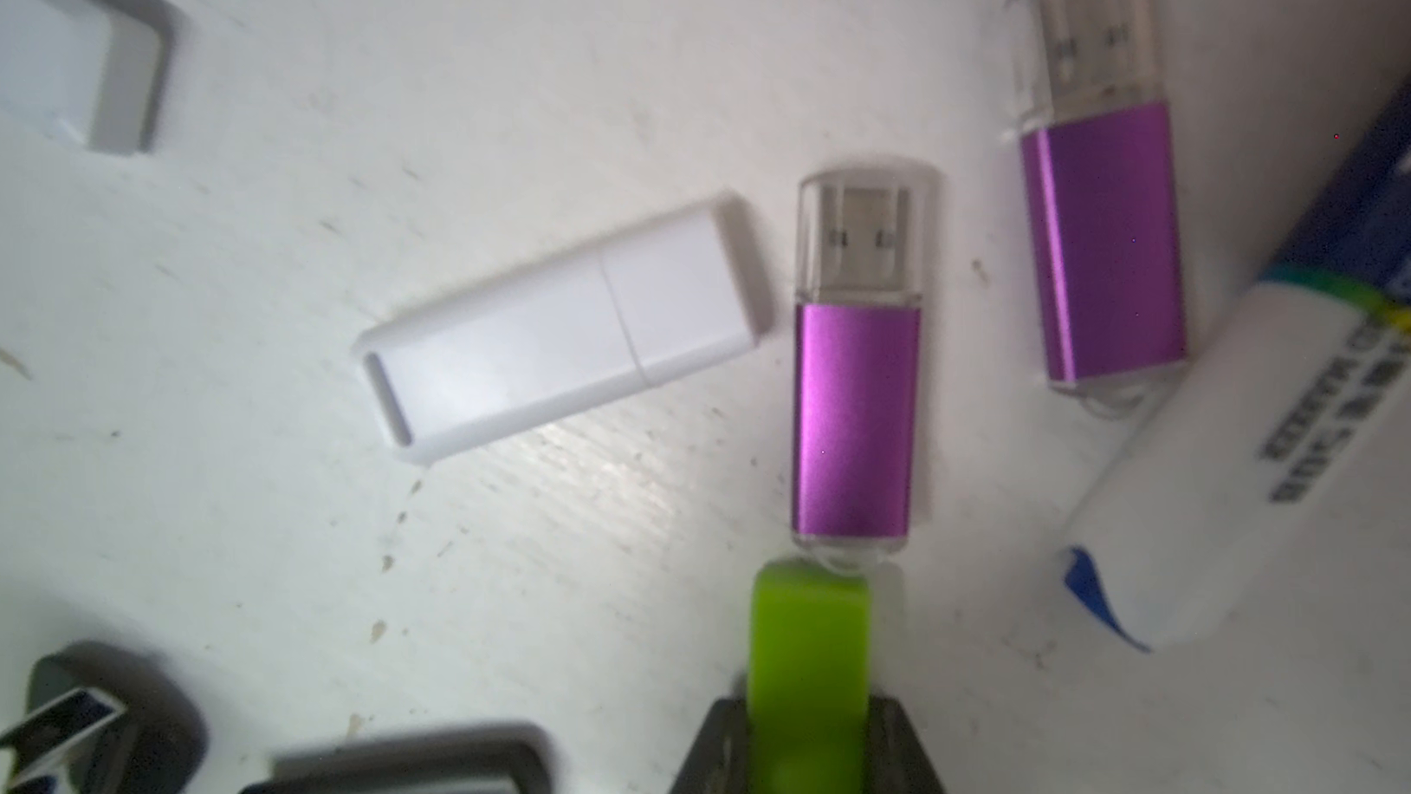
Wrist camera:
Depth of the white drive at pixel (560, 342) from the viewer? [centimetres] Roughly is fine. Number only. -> 8
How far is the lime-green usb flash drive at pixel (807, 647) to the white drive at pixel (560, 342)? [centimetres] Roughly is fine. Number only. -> 5
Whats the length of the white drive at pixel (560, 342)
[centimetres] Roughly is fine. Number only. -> 5
